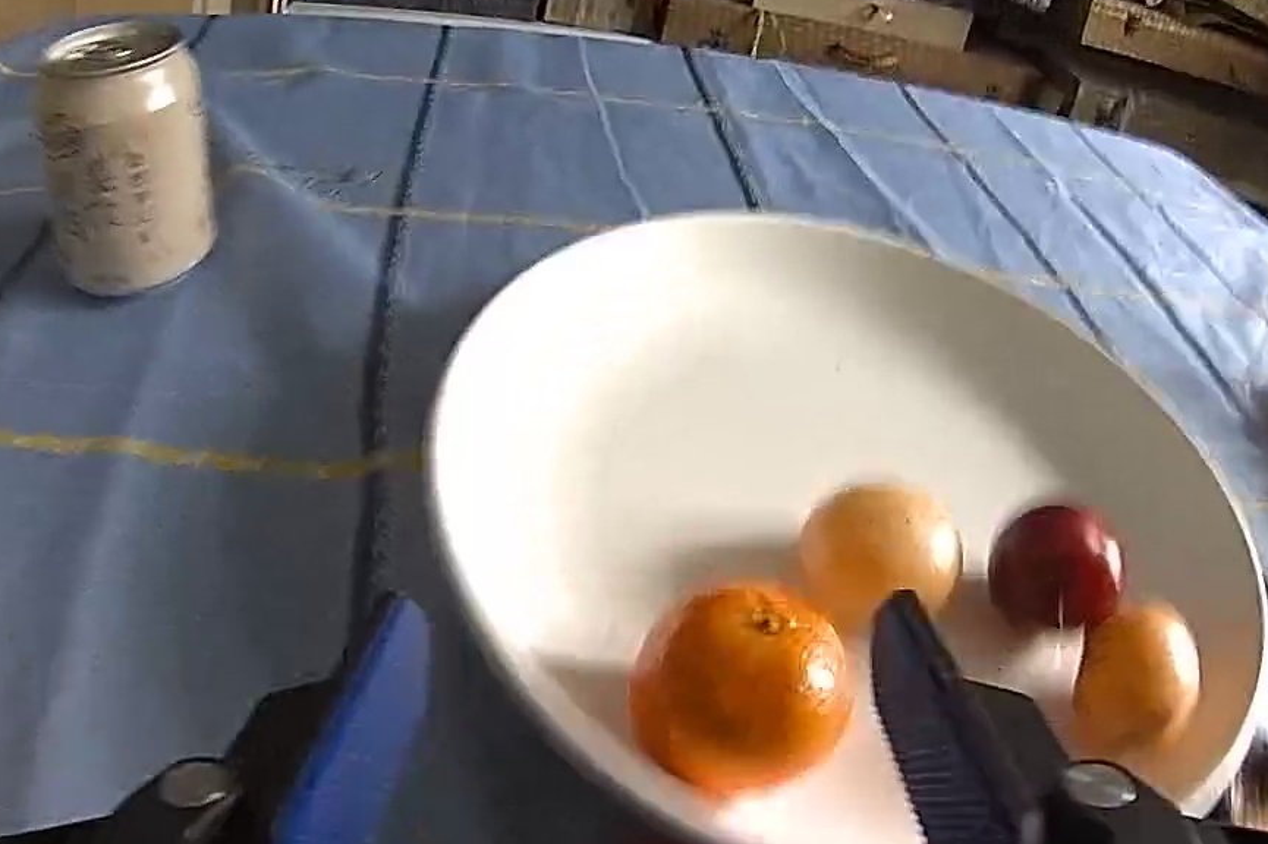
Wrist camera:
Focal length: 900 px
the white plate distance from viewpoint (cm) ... 28.8
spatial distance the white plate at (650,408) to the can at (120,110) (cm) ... 20.4
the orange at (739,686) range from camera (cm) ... 16.9
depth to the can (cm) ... 25.1
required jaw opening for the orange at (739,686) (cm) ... 4.6
